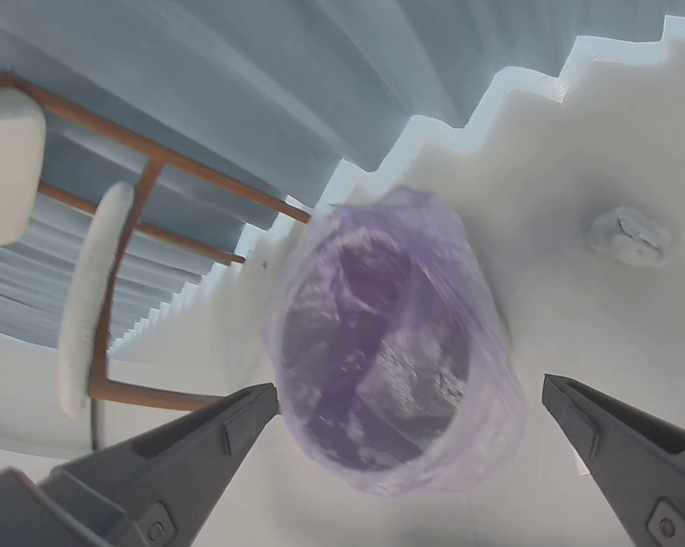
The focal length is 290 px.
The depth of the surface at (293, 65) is 38.9 cm.
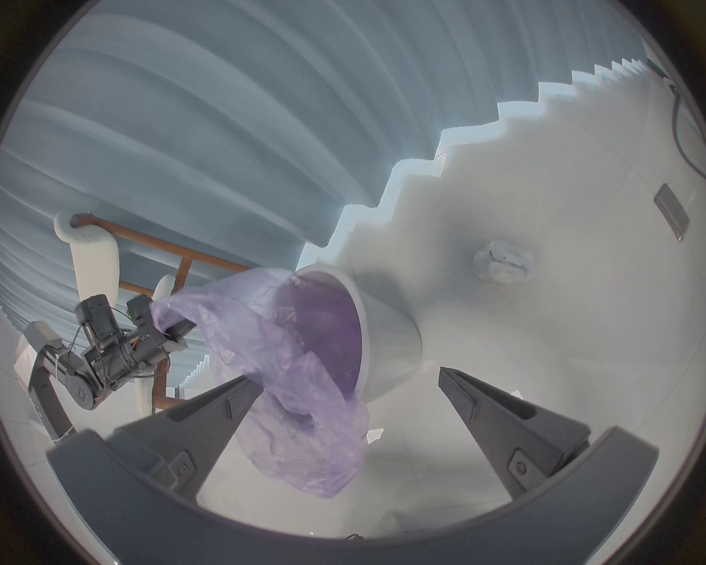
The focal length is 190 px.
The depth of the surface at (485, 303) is 30.4 cm.
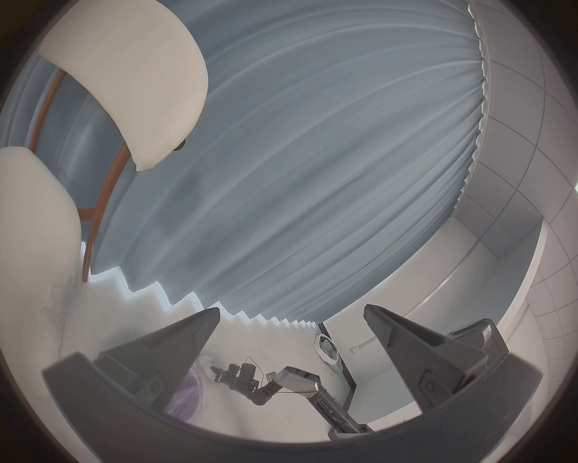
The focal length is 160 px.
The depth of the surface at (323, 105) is 34.5 cm.
